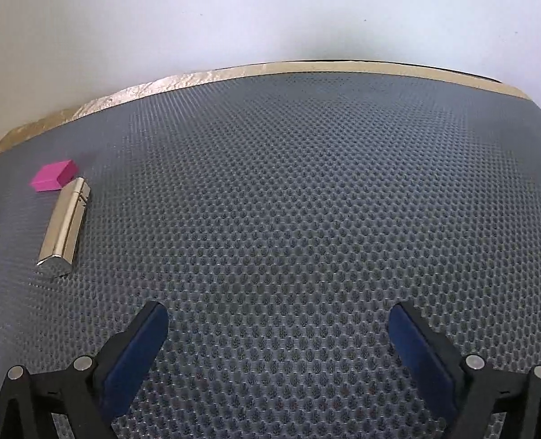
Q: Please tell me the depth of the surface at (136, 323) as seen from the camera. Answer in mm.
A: 87 mm
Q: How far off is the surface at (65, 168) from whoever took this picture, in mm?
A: 217 mm
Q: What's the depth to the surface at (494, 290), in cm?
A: 10.7 cm
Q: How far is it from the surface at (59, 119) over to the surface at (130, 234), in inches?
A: 16.0 in
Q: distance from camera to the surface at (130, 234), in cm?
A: 16.4 cm
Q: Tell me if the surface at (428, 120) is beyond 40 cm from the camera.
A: no
